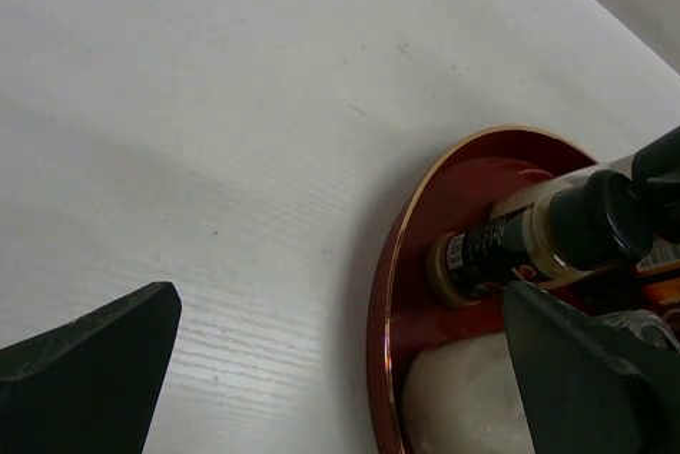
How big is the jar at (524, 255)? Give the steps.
True span ≈ 10.6 cm
Edges: (435, 293), (641, 206)
Span in pixels = √((641 − 435)² + (293 − 206)²) = 224 px
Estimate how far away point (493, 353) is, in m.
0.24
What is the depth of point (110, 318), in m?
0.12
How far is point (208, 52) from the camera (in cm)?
26.3
